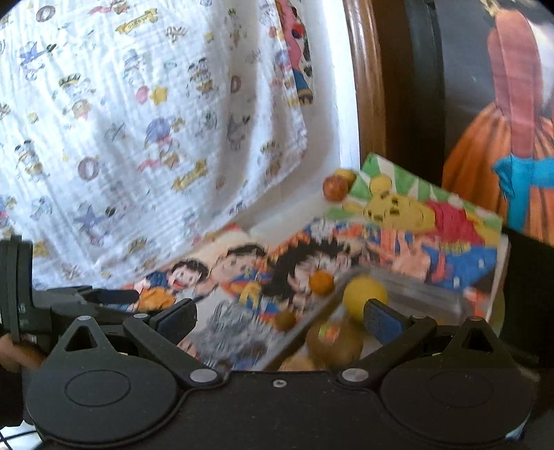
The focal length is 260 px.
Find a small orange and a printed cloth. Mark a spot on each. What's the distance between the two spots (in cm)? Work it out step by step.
Small orange: at (322, 283), depth ~ 35.9 cm
Printed cloth: at (147, 119), depth ~ 32.4 cm
Difference across the image ~ 35.6 cm
Depth difference = 35.9 - 32.4 = 3.5 cm
Total distance = sqrt(difference across the image**2 + depth difference**2) = sqrt(35.6**2 + 3.5**2) = 35.8 cm
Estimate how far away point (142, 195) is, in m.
0.364
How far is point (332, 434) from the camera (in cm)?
3.7
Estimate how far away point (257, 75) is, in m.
0.426
